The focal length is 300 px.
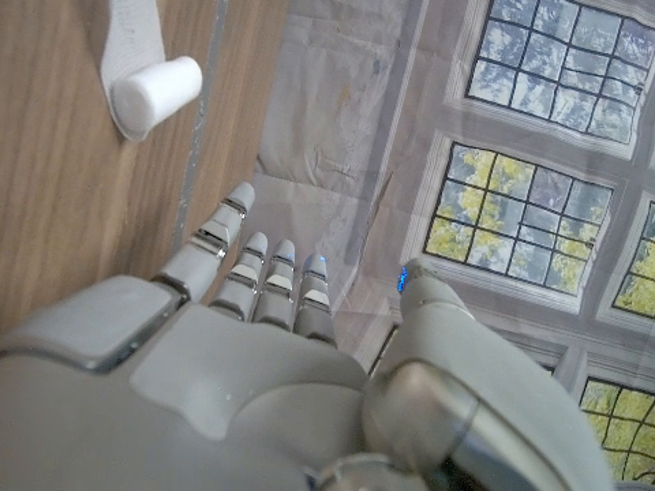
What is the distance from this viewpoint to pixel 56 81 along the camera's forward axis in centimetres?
9.2

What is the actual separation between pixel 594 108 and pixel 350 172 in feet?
1.265

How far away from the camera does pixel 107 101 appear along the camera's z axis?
0.385 ft

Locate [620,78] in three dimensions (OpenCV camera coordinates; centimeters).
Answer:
(44.2, -23.5, 52.9)

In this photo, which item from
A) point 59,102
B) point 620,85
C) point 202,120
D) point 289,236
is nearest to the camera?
point 59,102

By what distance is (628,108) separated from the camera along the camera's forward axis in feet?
1.754

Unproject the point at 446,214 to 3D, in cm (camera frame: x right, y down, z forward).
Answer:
(18.2, -4.3, 49.8)

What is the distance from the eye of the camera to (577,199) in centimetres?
53.1

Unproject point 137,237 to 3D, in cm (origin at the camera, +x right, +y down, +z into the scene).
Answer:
(-10.8, -0.4, 16.0)

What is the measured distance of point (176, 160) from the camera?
0.193 m

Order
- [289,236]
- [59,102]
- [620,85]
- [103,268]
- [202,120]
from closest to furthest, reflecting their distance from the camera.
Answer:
[59,102], [103,268], [202,120], [289,236], [620,85]

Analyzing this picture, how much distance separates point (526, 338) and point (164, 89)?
0.590 meters

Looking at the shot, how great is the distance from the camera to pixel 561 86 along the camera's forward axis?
517 mm

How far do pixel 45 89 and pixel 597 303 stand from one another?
2.335 feet

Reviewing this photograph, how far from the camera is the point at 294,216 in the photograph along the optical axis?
0.479 metres

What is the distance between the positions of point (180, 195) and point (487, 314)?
489 millimetres

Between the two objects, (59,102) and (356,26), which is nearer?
(59,102)

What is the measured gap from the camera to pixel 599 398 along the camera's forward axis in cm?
56.4

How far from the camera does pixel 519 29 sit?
0.502 metres

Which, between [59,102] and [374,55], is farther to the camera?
[374,55]

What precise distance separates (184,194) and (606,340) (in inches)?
26.94
